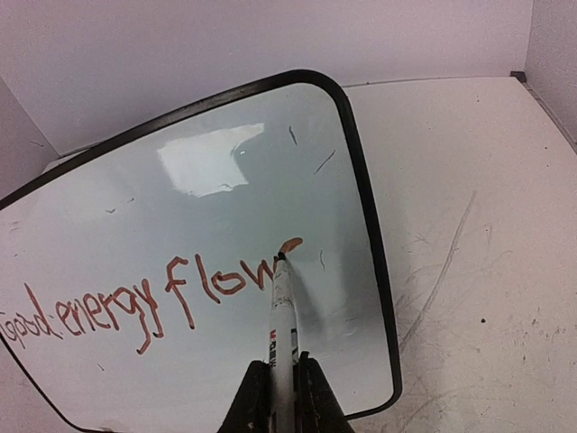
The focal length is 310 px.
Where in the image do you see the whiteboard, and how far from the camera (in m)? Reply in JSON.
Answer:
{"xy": [297, 180], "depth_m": 0.130}

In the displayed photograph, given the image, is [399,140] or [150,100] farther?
[150,100]

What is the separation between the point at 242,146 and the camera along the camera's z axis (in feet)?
0.413

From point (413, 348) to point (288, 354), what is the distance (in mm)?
172

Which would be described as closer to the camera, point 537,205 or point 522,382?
point 522,382

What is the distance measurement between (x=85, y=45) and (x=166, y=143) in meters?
0.600

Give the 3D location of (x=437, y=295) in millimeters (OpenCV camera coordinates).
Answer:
(132, 66, 237)

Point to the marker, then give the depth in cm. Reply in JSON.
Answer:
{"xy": [284, 316], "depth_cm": 11.1}

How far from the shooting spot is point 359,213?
133mm

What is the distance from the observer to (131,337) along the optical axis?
0.530 feet

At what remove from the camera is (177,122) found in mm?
124

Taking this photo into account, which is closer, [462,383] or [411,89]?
[462,383]

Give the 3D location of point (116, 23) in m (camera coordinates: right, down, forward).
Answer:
(-0.312, -0.366, 0.450)

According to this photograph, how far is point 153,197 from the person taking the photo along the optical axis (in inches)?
5.30

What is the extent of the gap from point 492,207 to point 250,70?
45.7cm

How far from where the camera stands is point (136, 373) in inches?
6.73

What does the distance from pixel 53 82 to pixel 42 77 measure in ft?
0.122

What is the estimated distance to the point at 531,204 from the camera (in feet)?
0.842

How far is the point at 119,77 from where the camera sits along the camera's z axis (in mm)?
549
